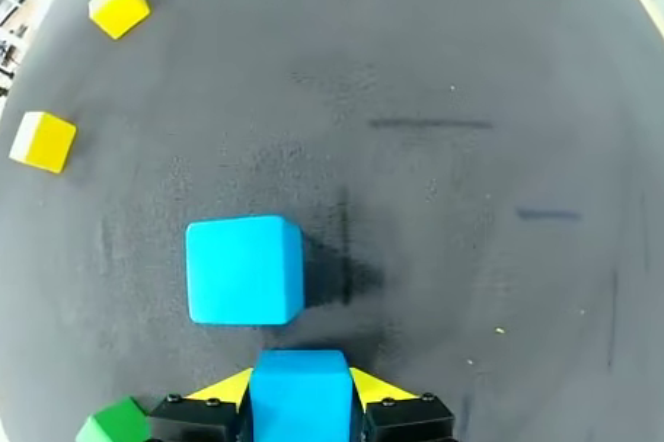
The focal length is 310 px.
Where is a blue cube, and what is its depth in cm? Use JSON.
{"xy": [242, 260], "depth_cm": 8.3}
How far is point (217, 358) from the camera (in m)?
0.12
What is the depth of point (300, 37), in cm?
11.3
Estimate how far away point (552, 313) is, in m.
0.10
